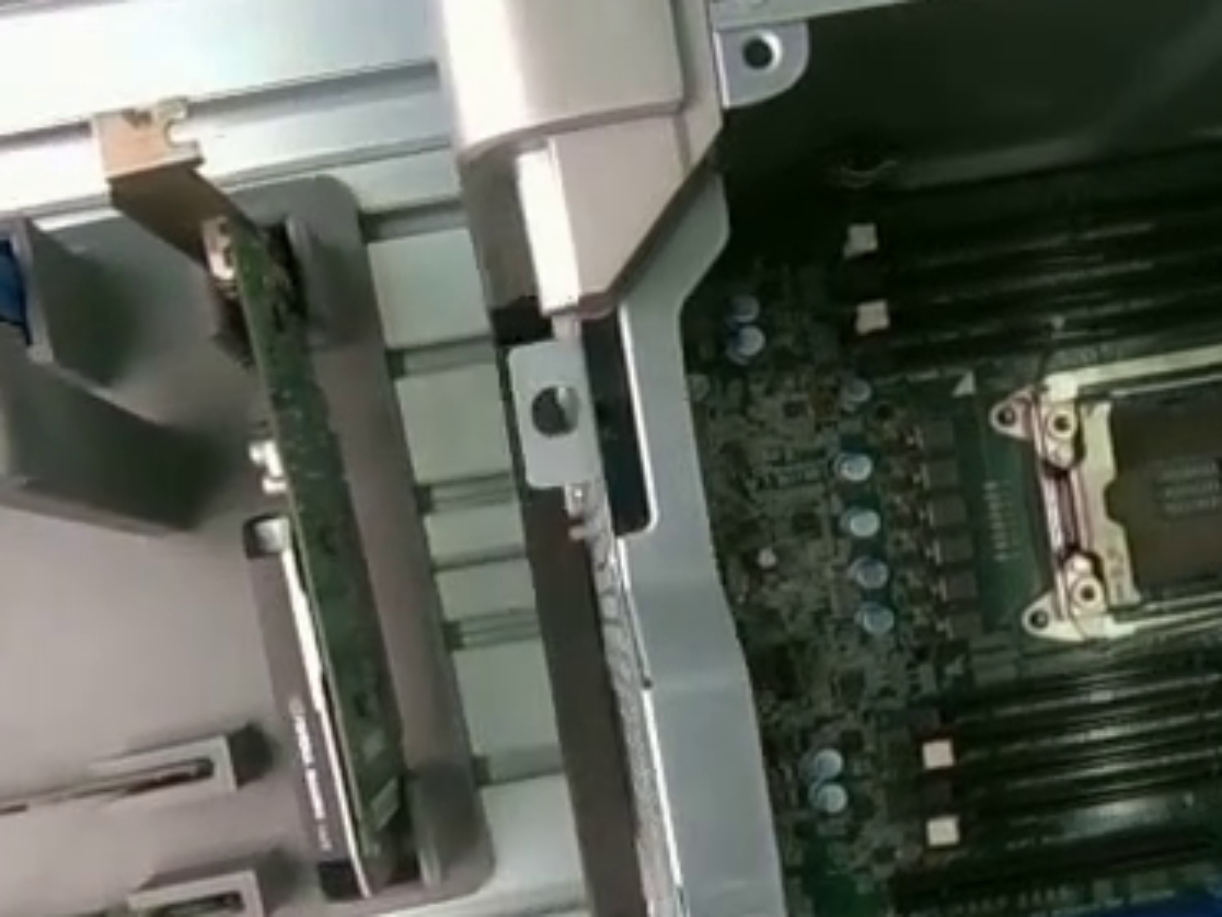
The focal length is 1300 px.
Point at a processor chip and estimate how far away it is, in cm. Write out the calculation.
Position in the image: (1194, 511)
Opposite edges: (1167, 354), (1206, 621)
Span in the image = sqrt((1206 - 1167)^2 + (621 - 354)^2) = 270 px
Real span: about 7.4 cm
Distance from the camera = focal length * real span / span in the image = 1300 * 7.4 / 270 = 35.6 cm
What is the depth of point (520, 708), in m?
0.37
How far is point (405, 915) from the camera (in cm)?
37.1
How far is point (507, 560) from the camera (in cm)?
37.2
